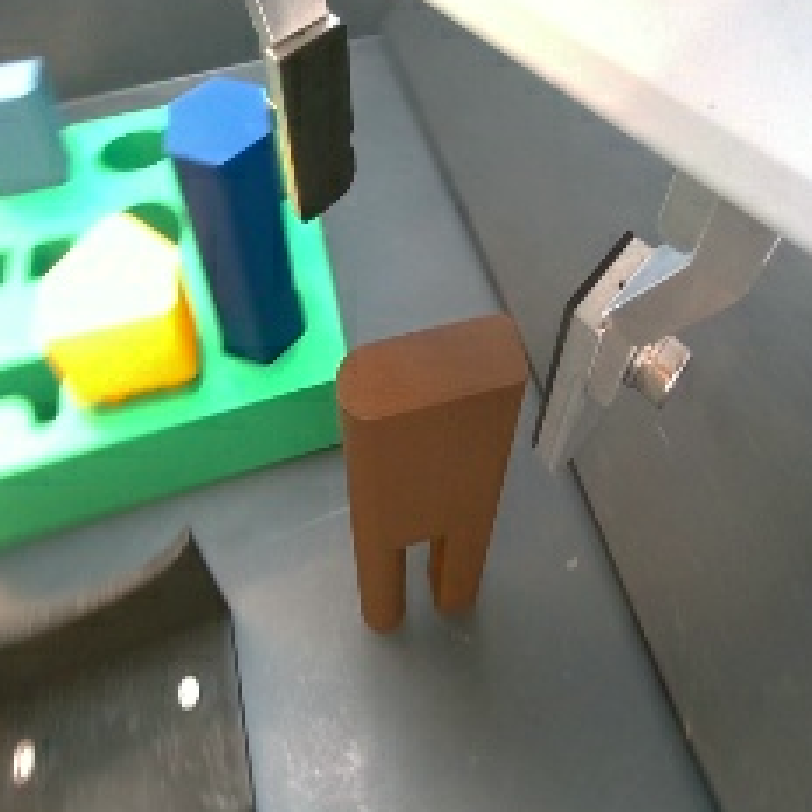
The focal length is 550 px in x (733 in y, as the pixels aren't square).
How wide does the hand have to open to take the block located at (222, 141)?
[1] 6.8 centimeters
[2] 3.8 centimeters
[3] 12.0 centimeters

[2]

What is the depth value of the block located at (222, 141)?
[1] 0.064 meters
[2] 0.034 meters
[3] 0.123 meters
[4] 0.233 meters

[4]

